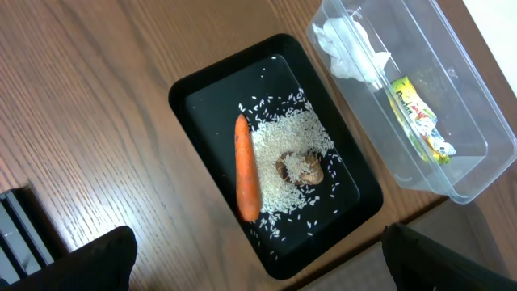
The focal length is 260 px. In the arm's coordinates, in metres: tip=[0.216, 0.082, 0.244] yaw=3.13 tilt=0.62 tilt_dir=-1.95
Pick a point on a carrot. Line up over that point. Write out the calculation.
Carrot: pixel (246, 166)
Spot straight below the gripper: (210, 194)
Offset right in the image ~ 0.043 m
Offset up in the image ~ 0.036 m
Image right, in the arm's axes = (cos(yaw), sin(yaw)) = (cos(3.13), sin(3.13)) = (-1.000, 0.012)
Image up, in the arm's axes = (-sin(yaw), cos(yaw)) = (-0.012, -1.000)
Move = offset right * image right + offset up * image up = 0.043 * (-1.000, 0.012) + 0.036 * (-0.012, -1.000) = (-0.043, -0.035) m
New position = tip + move = (0.216, 0.082) + (-0.043, -0.035) = (0.173, 0.047) m
Length of the move = sqrt((-0.043)**2 + (-0.035)**2) = 0.055 m
Lined up to begin with (within 0.02 m)? 0.055 >= 0.02, so no
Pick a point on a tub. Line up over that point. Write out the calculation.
Tub: pixel (460, 174)
Spot straight below the gripper: (210, 194)
Offset right in the image ~ 0.325 m
Offset up in the image ~ 0.030 m
Image right, in the arm's axes = (cos(yaw), sin(yaw)) = (cos(3.13), sin(3.13)) = (-1.000, 0.012)
Image up, in the arm's axes = (-sin(yaw), cos(yaw)) = (-0.012, -1.000)
Move = offset right * image right + offset up * image up = 0.325 * (-1.000, 0.012) + 0.030 * (-0.012, -1.000) = (-0.325, -0.026) m
New position = tip + move = (0.216, 0.082) + (-0.325, -0.026) = (-0.109, 0.056) m
Length of the move = sqrt((-0.325)**2 + (-0.026)**2) = 0.326 m
Lined up to begin with (within 0.02 m)? 0.326 >= 0.02, so no
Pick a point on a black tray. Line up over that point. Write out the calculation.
Black tray: pixel (202, 105)
Spot straight below the gripper: (210, 194)
Offset right in the image ~ -0.015 m
Offset up in the image ~ 0.116 m
Image right, in the arm's axes = (cos(yaw), sin(yaw)) = (cos(3.13), sin(3.13)) = (-1.000, 0.012)
Image up, in the arm's axes = (-sin(yaw), cos(yaw)) = (-0.012, -1.000)
Move = offset right * image right + offset up * image up = -0.015 * (-1.000, 0.012) + 0.116 * (-0.012, -1.000) = (0.014, -0.116) m
New position = tip + move = (0.216, 0.082) + (0.014, -0.116) = (0.230, -0.034) m
Length of the move = sqrt(0.014**2 + (-0.116)**2) = 0.117 m
Lined up to begin with (within 0.02 m)? 0.117 >= 0.02, so no
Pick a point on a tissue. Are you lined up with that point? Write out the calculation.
Tissue: pixel (347, 48)
Spot straight below the gripper: (210, 194)
Offset right in the image ~ 0.164 m
Offset up in the image ~ 0.189 m
Image right, in the arm's axes = (cos(yaw), sin(yaw)) = (cos(3.13), sin(3.13)) = (-1.000, 0.012)
Image up, in the arm's axes = (-sin(yaw), cos(yaw)) = (-0.012, -1.000)
Move = offset right * image right + offset up * image up = 0.164 * (-1.000, 0.012) + 0.189 * (-0.012, -1.000) = (-0.166, -0.187) m
New position = tip + move = (0.216, 0.082) + (-0.166, -0.187) = (0.050, -0.105) m
Length of the move = sqrt((-0.166)**2 + (-0.187)**2) = 0.250 m
Lined up (within 0.02 m)? 0.250 >= 0.02, so no
